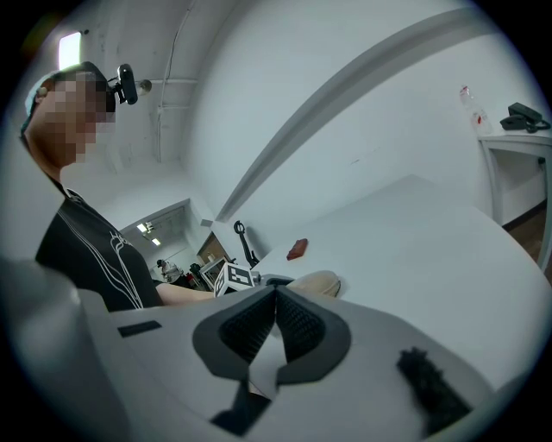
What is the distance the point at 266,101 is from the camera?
0.708m

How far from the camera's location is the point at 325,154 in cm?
79.7

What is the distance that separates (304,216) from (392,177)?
708 millimetres

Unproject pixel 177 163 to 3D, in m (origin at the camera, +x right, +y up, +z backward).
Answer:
(-1.786, 1.001, -1.896)

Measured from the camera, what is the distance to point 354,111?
57.0 cm

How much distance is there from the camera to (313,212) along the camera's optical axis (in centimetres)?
104.7

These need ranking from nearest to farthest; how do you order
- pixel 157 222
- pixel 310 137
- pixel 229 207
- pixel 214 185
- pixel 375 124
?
pixel 375 124, pixel 310 137, pixel 214 185, pixel 229 207, pixel 157 222

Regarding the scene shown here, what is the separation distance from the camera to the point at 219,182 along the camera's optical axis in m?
1.434

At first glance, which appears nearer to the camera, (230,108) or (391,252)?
(391,252)

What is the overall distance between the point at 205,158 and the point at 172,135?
0.883 metres

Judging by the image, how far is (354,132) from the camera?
2.079ft

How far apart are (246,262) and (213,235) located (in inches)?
45.72

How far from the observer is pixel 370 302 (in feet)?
0.584

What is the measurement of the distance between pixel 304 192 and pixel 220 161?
948 millimetres

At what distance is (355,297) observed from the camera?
209 mm

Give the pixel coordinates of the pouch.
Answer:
[316,282]

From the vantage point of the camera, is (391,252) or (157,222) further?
(157,222)

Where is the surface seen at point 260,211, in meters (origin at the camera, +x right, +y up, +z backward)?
(-0.187, 0.093, -1.427)
